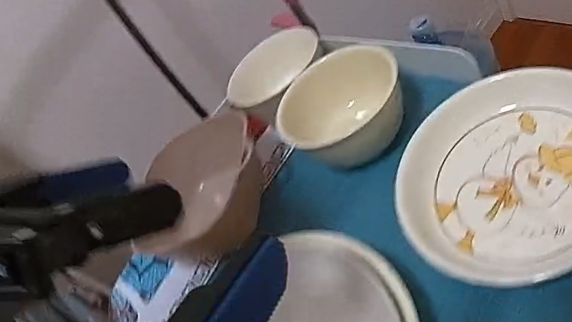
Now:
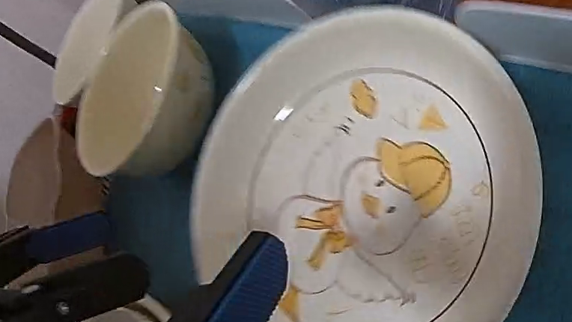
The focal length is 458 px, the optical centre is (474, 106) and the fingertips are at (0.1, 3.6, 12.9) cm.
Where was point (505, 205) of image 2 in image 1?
out of view
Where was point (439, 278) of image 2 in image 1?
out of view
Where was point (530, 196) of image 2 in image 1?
out of view
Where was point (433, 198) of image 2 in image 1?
out of view
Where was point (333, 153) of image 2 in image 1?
[505, 153]
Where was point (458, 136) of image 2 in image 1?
out of view
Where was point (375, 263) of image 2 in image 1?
[534, 212]
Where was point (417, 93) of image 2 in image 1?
[564, 120]
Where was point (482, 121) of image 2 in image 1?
out of view
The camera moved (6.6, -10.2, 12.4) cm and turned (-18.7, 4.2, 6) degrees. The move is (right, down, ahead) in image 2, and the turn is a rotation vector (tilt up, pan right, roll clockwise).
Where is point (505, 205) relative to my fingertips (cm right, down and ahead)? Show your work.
Same point in image 1: out of view, so can't triangulate
Depth ≈ 17.6 cm
Right of the camera = (x - centre x) × depth / focal length = (505 - 474) × 17.6 / 458 = 1.2 cm
Down from the camera = (y - centre y) × depth / focal length = (205 - 106) × 17.6 / 458 = 3.8 cm
From the fingertips = (right, down, depth) - fingertips = (1.2, 3.8, 17.6) - (0.1, 3.6, 12.9) = (1.1, 0.2, 4.7) cm
Between the fingers? no
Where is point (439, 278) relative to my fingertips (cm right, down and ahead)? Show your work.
Same point in image 1: out of view, so can't triangulate
Depth ≈ 18.1 cm
Right of the camera ≈ -1.4 cm
Down from the camera ≈ 7.2 cm
From the fingertips = (right, down, depth) - fingertips = (-1.4, 7.2, 18.1) - (0.1, 3.6, 12.9) = (-1.5, 3.6, 5.2) cm
Between the fingers? no
